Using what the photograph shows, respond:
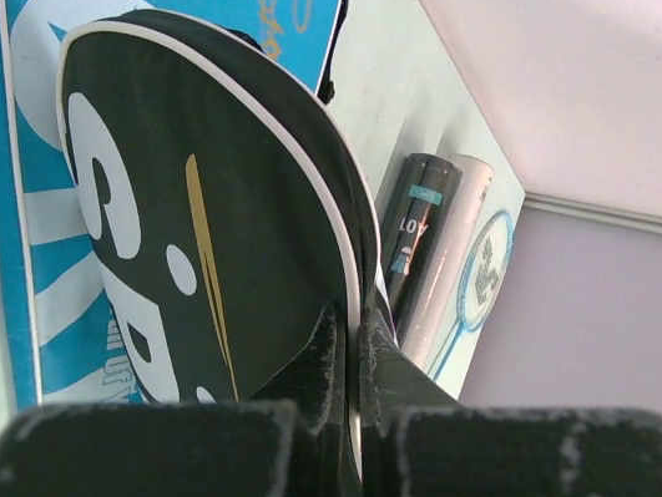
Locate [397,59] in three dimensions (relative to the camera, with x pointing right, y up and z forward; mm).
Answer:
(69, 197, 506)

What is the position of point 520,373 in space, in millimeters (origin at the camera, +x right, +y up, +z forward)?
(390, -256, 972)

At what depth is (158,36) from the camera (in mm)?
146

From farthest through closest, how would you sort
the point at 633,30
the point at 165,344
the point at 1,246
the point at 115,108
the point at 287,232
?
the point at 633,30 > the point at 1,246 > the point at 165,344 > the point at 115,108 > the point at 287,232

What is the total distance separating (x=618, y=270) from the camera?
3.034 ft

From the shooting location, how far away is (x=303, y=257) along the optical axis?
0.137 meters

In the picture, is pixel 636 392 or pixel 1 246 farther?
pixel 636 392

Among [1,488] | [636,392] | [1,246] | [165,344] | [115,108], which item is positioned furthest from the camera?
[636,392]

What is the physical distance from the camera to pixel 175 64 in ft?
0.478

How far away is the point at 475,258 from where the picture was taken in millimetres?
822

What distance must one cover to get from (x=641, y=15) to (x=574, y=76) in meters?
0.127

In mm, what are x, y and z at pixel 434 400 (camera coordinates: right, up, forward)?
(17, -25, 78)

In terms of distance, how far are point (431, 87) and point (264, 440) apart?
59.6 cm

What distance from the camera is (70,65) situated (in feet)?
0.653

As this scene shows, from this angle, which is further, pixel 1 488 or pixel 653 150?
pixel 653 150

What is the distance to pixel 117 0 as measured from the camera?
26.7 centimetres

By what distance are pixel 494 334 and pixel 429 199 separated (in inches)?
23.46

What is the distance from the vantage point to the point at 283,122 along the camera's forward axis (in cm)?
12.6

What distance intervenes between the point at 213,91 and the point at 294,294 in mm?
62

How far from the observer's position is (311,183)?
125 mm

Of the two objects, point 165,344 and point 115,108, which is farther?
point 165,344

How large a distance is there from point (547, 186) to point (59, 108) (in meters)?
0.896

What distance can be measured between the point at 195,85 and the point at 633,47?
0.497 meters
